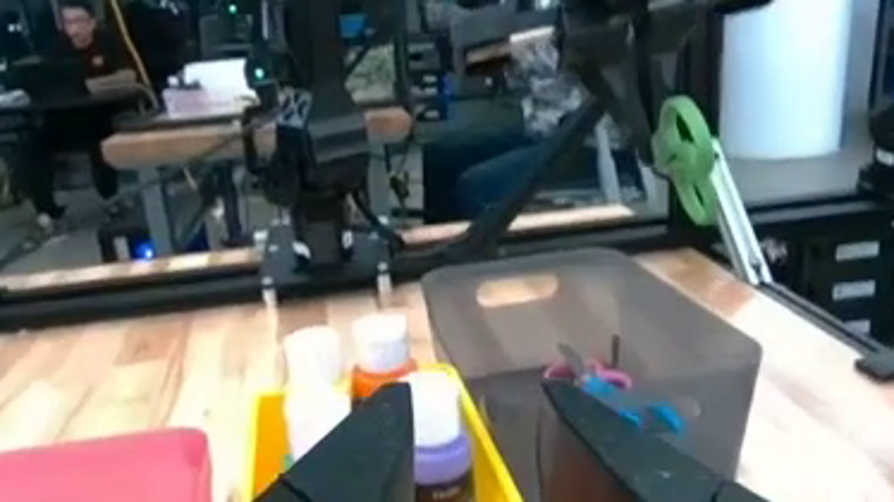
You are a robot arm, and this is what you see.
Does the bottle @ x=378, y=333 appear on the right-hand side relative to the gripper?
No.
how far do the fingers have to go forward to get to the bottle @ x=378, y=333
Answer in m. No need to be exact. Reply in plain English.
Looking down the gripper's axis, the fingertips are behind the bottle @ x=378, y=333 by 0.25 m.
